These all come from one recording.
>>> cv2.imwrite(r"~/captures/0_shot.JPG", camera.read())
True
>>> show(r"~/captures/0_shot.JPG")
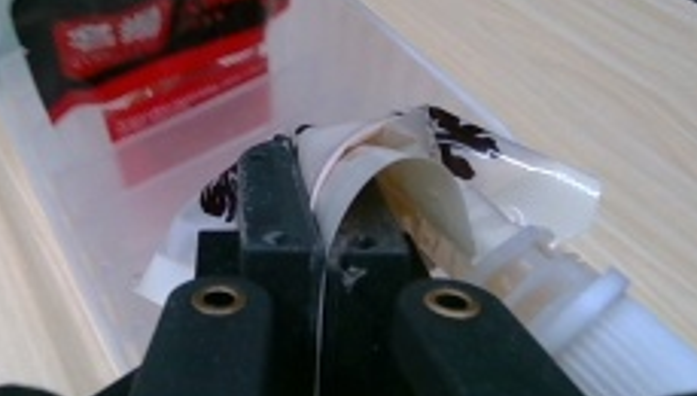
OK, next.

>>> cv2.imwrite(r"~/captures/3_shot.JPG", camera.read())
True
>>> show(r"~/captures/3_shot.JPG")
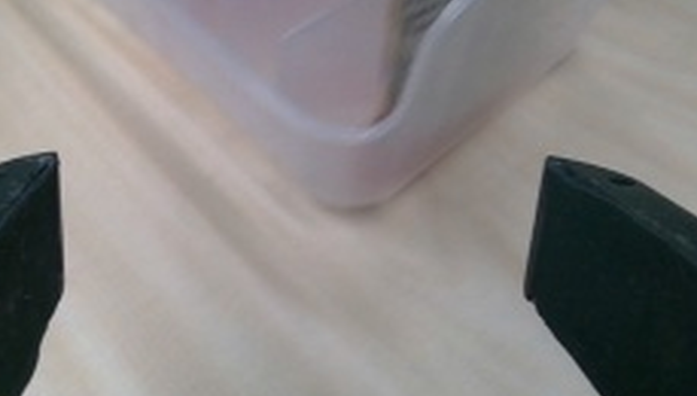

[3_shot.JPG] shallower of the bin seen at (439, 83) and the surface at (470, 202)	the bin seen at (439, 83)
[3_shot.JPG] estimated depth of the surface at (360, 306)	0.201 metres
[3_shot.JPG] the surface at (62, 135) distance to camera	0.229 metres
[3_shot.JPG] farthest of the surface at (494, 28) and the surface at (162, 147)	the surface at (162, 147)
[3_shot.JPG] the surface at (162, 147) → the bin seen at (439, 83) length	0.104 metres
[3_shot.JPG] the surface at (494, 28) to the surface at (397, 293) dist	0.080 metres
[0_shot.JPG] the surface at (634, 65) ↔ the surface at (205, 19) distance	0.257 metres
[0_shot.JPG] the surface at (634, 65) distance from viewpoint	0.394 metres
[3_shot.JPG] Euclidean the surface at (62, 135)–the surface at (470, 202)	0.144 metres
